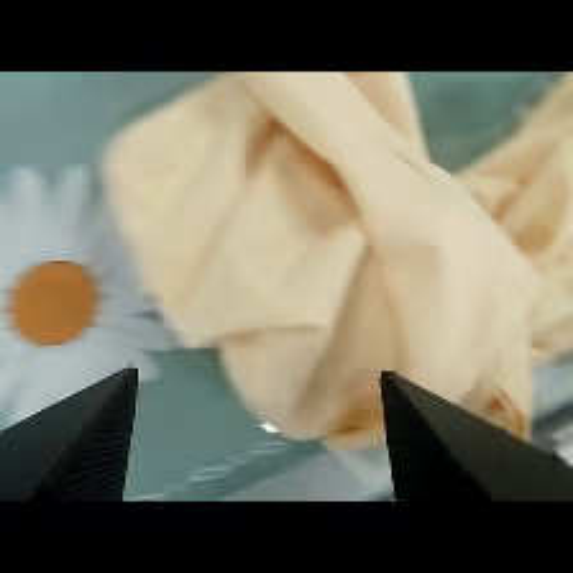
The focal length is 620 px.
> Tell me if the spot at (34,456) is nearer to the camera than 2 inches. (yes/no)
No.
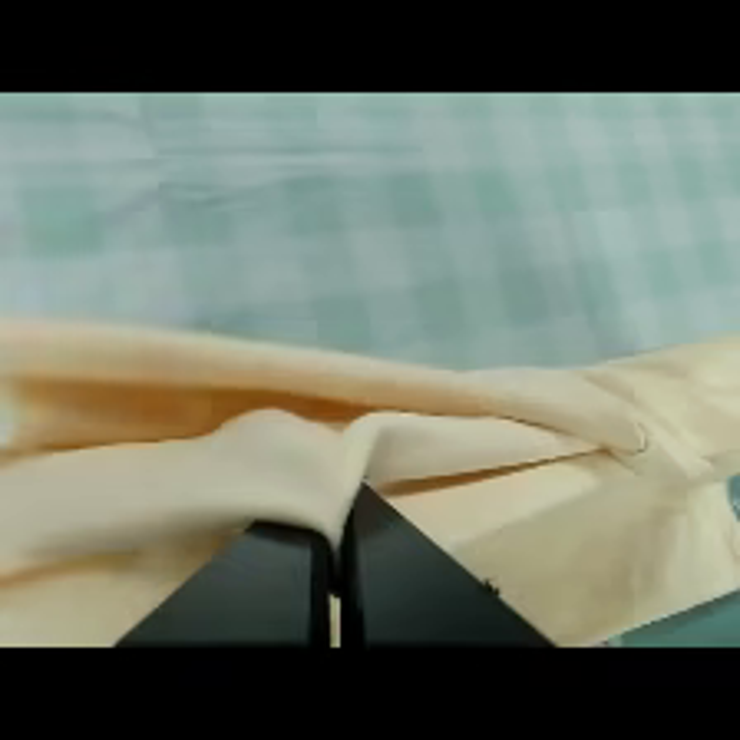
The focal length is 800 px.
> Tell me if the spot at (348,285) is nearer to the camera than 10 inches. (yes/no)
No.
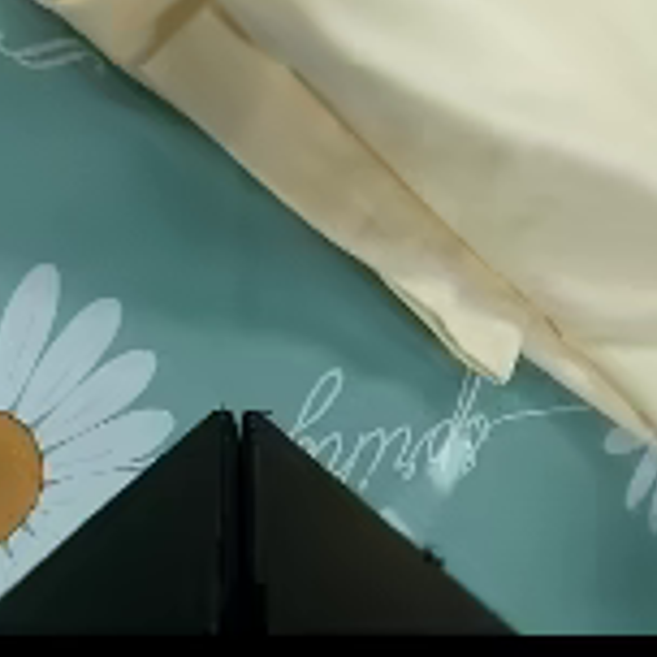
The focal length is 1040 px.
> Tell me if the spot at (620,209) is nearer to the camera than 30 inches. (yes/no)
Yes.
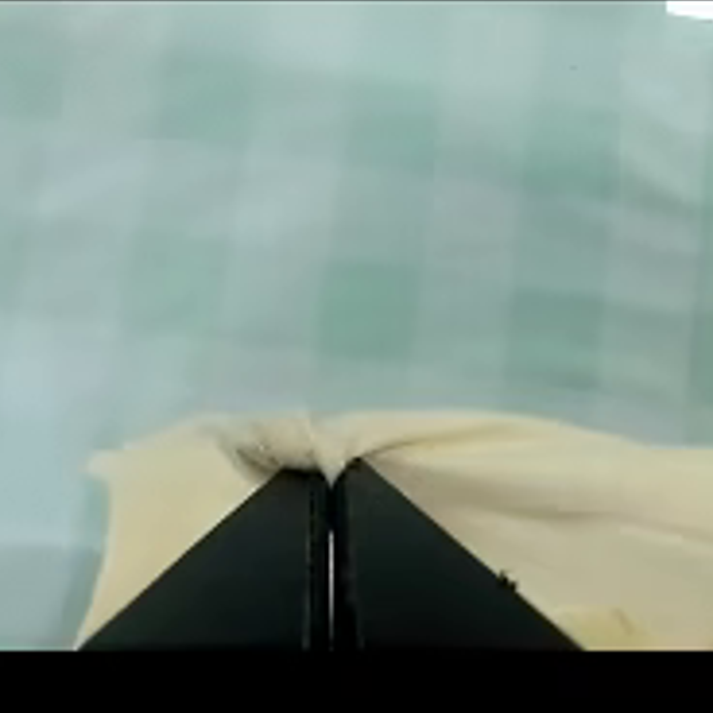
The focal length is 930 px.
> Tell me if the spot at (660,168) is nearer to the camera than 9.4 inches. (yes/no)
No.
